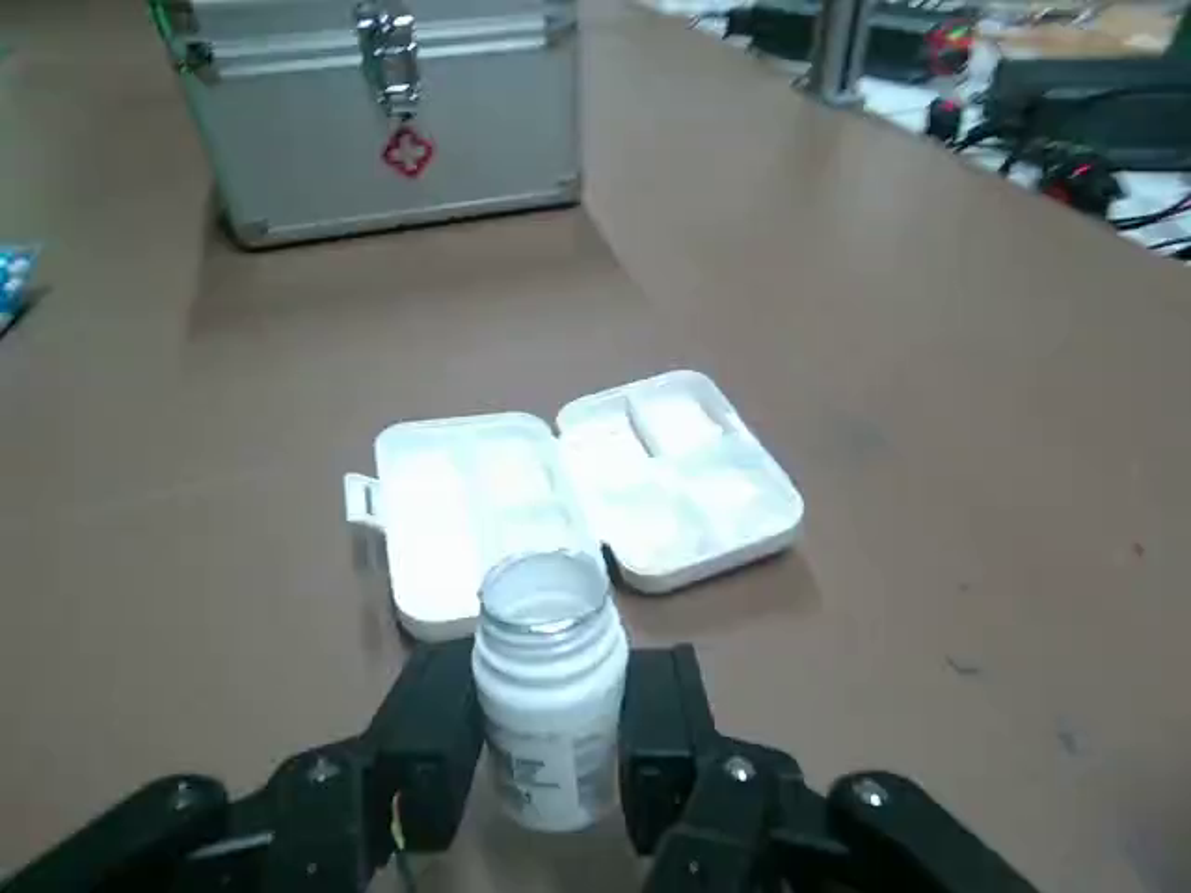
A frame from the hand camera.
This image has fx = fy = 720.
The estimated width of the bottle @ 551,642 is 1.0 in.
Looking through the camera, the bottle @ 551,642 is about 4.8 in away.
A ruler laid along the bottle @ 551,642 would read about 2.1 in.
